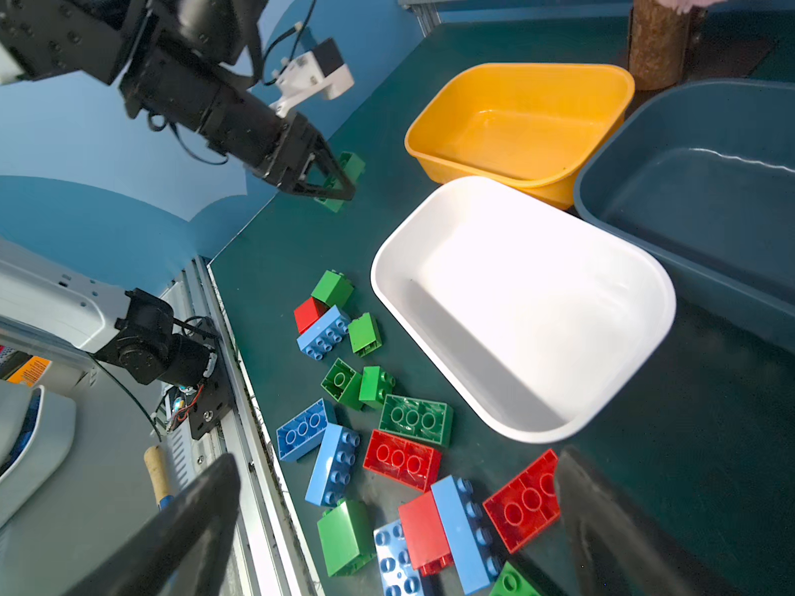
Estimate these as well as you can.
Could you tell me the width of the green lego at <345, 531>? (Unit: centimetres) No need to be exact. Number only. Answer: 4
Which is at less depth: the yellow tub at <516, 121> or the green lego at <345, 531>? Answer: green lego
